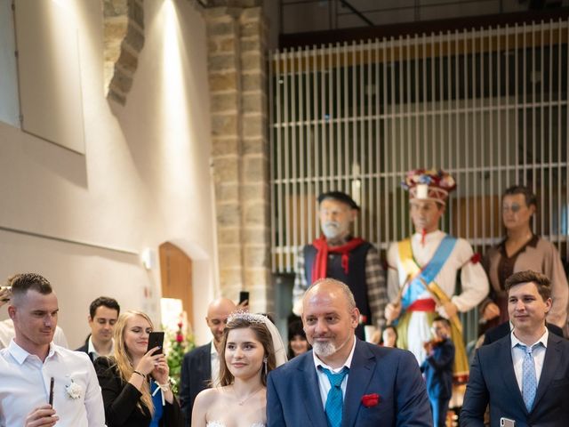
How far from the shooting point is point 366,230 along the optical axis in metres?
10.1

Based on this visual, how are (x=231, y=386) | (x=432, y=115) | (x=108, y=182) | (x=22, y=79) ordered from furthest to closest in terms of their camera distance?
(x=432, y=115) > (x=108, y=182) > (x=22, y=79) > (x=231, y=386)

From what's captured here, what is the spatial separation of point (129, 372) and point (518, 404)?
6.81 ft

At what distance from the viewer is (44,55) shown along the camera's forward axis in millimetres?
6434

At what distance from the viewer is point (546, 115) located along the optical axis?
9.86 metres

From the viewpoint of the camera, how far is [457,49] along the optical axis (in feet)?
32.7

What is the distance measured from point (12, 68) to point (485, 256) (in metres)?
4.88

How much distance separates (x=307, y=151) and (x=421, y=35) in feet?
6.67

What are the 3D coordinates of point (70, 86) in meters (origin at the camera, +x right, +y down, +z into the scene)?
(-1.63, -0.96, 6.77)

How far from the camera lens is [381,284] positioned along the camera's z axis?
8.62 m

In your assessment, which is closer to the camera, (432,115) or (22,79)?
(22,79)

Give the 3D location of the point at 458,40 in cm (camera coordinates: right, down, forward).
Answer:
(195, -194, 1000)

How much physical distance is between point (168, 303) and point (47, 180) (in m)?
2.84

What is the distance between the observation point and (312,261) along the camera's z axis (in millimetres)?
8781

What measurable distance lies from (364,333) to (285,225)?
2.20 meters

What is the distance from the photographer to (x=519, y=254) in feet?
27.6

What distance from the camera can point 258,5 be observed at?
1023 cm

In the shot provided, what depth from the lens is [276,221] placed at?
1041 cm

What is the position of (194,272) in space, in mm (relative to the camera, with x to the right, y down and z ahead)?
(-990, 649, 9781)

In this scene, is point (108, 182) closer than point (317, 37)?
Yes

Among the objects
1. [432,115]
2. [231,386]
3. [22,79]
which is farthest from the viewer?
[432,115]

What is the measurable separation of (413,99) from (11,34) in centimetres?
545

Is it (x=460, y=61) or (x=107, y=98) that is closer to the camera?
(x=107, y=98)
